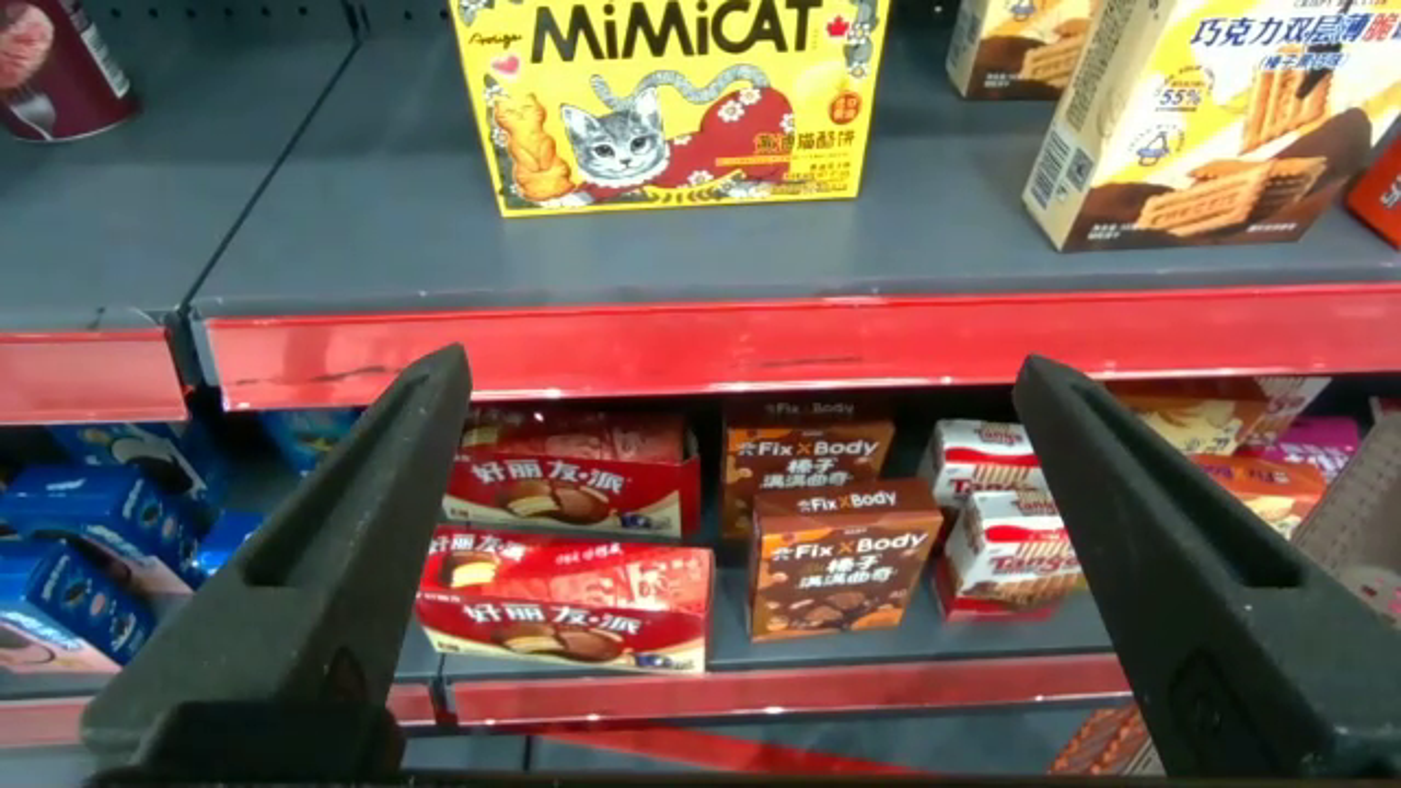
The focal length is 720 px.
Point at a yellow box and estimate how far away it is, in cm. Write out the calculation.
Pixel: (657, 99)
Edge pixels: (471, 109), (872, 109)
Apparent size = 872 - 471 = 401 px
Real size: about 18.6 cm
Distance from the camera = focal length * real size / apparent size = 720 * 18.6 / 401 = 33.4 cm
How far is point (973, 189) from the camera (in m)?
0.394
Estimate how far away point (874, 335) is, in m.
0.338
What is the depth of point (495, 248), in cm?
33.7
